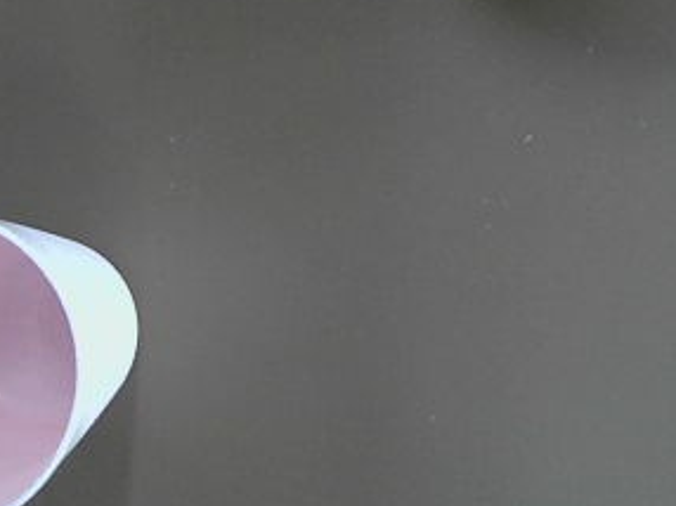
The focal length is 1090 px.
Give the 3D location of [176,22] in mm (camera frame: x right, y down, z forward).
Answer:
(-51, -72, 342)

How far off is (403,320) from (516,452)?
0.174 ft

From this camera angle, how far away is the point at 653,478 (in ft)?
1.094

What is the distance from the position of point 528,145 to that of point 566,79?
2.4 cm

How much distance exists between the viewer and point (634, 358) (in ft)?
1.091

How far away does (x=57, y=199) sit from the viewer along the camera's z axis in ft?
1.141

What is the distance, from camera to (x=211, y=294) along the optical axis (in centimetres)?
34.4

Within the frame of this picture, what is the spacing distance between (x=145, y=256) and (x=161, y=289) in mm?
11

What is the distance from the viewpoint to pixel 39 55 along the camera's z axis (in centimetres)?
34.7

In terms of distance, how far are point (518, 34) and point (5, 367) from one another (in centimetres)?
18.8

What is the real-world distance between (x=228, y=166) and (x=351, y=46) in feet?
0.175

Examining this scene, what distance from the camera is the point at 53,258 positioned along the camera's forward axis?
278 millimetres

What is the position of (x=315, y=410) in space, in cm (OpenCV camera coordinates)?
(-0.6, 4.8, 34.2)

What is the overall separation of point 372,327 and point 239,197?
0.188 ft

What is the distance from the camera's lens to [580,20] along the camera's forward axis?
1.084ft

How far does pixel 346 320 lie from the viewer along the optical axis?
13.41 inches

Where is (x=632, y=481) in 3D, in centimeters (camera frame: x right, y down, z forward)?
(9.0, 6.9, 33.4)

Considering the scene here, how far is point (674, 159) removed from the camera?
32.9 cm
